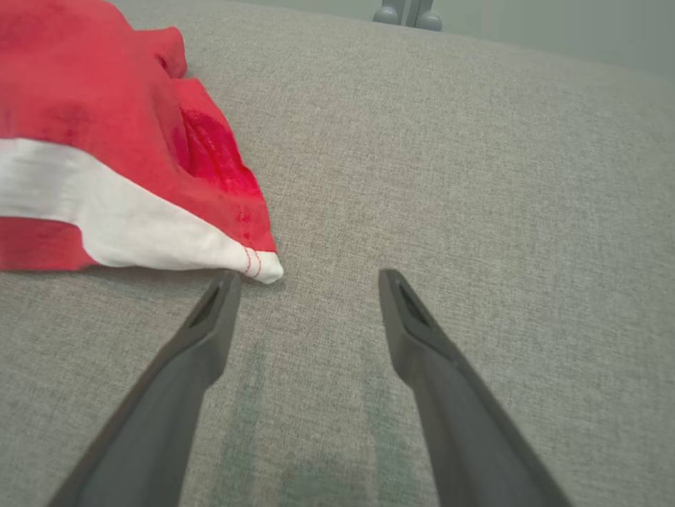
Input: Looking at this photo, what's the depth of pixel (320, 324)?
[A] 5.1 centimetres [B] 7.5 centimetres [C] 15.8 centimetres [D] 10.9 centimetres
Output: [C]
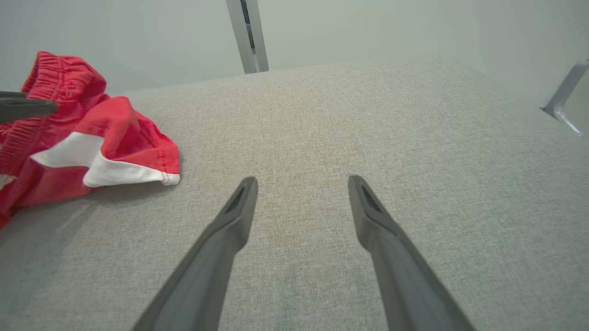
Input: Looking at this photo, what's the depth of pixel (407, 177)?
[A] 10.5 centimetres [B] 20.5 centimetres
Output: [B]
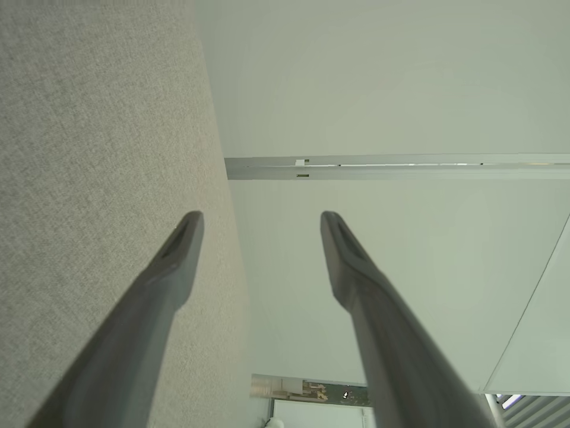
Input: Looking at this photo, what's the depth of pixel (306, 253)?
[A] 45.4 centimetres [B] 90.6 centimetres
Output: [B]
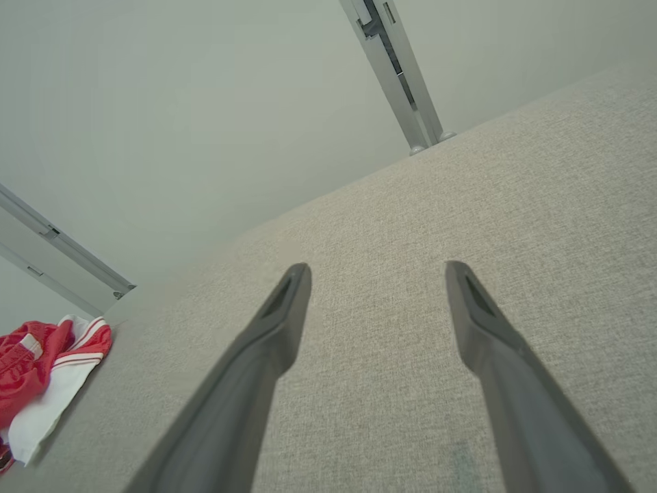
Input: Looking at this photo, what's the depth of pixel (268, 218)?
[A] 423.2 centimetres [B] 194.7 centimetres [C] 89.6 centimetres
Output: [C]
